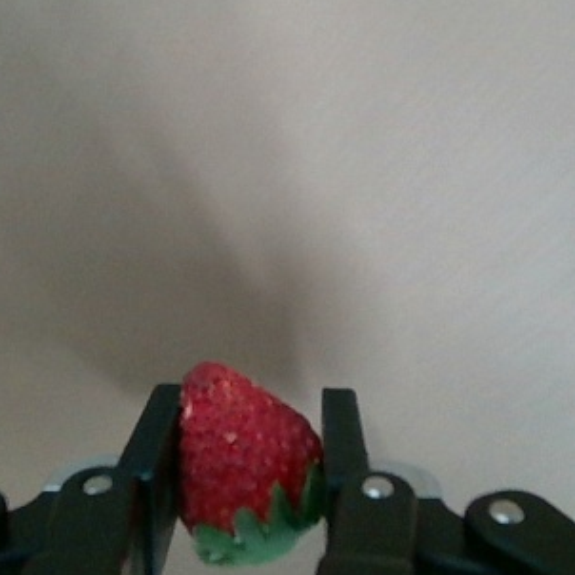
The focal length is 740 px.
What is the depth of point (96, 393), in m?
0.177
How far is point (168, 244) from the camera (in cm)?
17.1
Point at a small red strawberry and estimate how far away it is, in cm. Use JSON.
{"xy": [244, 461], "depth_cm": 13.1}
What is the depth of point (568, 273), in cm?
17.4
